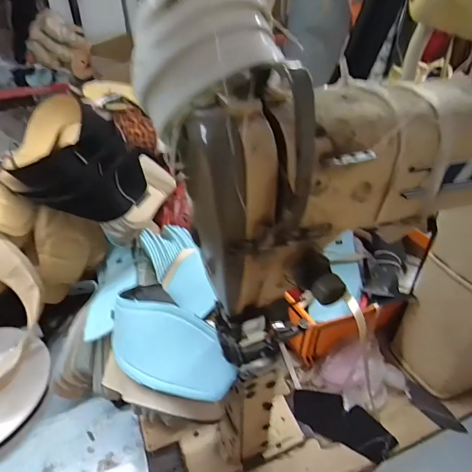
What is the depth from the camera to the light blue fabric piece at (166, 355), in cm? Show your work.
Edges: (111, 338), (237, 370)
Real size parallel to the image plane ≈ 12.7 cm
Size in pixels = √((237 - 111)² + (370 - 338)²) = 130 px
Focal length ≈ 360 px
Distance from the camera = focal length · real size / size in pixels = 360 · 12.7 / 130 = 35.2 cm
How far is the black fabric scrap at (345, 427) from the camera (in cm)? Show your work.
Edges: (293, 393), (396, 446)
Real size parallel to the image plane ≈ 15.2 cm
Size in pixels = √((396 - 293)² + (446 - 393)²) = 116 px
Distance from the camera = focal length · real size / size in pixels = 360 · 15.2 / 116 = 47.2 cm
